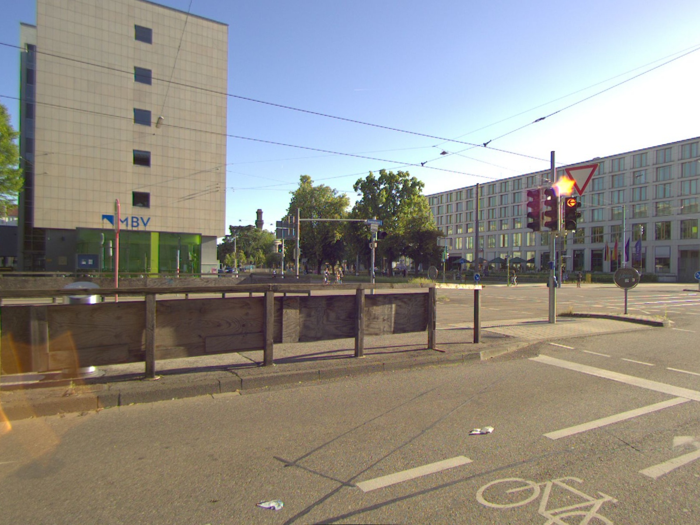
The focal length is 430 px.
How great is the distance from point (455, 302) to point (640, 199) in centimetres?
7726

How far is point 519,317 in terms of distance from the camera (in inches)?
468

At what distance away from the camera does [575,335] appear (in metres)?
9.12

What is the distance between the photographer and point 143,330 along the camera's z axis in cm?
505

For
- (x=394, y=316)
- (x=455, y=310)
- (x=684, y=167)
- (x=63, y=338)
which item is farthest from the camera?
(x=684, y=167)

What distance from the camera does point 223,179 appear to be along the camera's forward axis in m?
39.4

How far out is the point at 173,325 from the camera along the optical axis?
206 inches

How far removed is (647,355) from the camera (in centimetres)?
750

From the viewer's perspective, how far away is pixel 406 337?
8016 millimetres

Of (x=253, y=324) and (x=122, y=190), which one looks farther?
(x=122, y=190)

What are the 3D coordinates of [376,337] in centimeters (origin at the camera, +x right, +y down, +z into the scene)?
(52, 136, 816)

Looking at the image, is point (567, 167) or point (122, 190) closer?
point (567, 167)

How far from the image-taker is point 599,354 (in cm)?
730

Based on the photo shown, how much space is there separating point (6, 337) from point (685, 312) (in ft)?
57.0

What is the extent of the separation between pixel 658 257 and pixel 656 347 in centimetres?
8153

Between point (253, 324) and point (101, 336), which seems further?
point (253, 324)

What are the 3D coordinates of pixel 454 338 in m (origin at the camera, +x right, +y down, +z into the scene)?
(1.96, 1.37, 8.06)

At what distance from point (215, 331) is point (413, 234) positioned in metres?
54.6

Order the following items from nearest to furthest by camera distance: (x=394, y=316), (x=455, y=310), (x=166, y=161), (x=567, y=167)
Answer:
(x=394, y=316), (x=567, y=167), (x=455, y=310), (x=166, y=161)

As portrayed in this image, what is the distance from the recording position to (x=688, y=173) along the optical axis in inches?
2767

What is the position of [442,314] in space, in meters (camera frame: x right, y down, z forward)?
(2.83, 1.53, 13.17)

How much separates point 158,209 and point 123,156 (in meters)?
4.75

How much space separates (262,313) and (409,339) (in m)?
3.18
